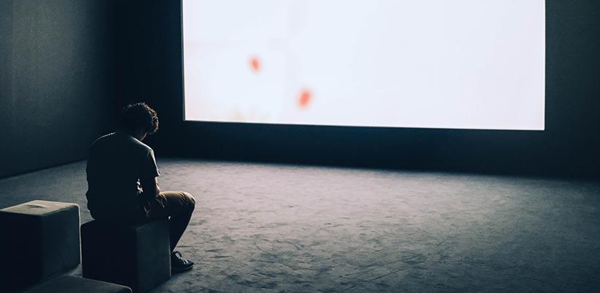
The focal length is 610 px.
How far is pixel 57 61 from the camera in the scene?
655cm

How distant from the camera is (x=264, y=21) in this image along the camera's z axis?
672cm

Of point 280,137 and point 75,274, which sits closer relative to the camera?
point 75,274

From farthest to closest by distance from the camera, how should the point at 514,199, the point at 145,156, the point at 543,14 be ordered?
the point at 543,14
the point at 514,199
the point at 145,156

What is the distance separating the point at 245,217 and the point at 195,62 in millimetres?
3333

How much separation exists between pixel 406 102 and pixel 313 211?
2.23 m

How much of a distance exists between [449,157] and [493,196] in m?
1.30

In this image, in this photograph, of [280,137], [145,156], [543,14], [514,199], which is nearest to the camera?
[145,156]

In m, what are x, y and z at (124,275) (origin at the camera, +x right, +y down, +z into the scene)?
(-0.80, 0.59, 2.77)

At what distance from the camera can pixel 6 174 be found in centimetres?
592

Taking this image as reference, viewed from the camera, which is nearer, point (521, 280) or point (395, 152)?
point (521, 280)

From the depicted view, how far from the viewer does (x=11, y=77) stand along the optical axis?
19.6ft

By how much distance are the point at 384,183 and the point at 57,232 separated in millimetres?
3178

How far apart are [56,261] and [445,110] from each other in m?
4.16

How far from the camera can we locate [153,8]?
727 centimetres

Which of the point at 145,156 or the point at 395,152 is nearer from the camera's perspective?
the point at 145,156

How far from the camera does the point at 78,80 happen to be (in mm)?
6880

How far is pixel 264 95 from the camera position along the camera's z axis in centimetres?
682

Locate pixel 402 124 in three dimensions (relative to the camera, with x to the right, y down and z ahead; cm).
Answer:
(106, -23, 631)

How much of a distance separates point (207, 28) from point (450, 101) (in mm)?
2880

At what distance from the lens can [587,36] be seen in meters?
5.66

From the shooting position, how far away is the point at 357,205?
15.2 feet

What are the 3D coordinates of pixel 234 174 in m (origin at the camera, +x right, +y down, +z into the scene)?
(-0.65, 0.28, 6.05)
